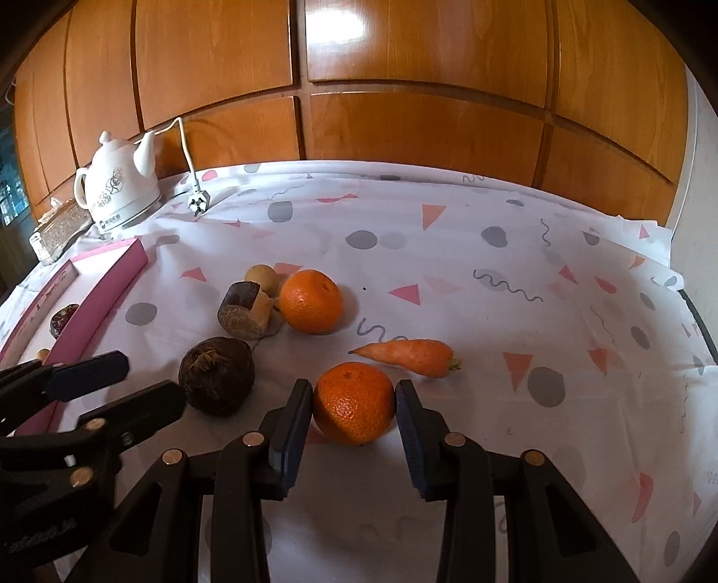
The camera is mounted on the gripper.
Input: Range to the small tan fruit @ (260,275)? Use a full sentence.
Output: The distance from the camera to the small tan fruit @ (260,275) is 19 cm.
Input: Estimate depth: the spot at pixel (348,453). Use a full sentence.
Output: The distance between the lens and the spot at pixel (348,453) is 12 cm.
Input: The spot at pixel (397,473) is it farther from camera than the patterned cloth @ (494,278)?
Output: No.
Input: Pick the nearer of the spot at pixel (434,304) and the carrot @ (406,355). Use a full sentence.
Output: Checking the spot at pixel (434,304) against the carrot @ (406,355), the one with less depth is the carrot @ (406,355).
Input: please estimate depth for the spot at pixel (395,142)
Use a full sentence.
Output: Looking through the camera, the spot at pixel (395,142) is about 35 cm away.
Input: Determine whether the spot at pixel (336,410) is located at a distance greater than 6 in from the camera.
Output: No.
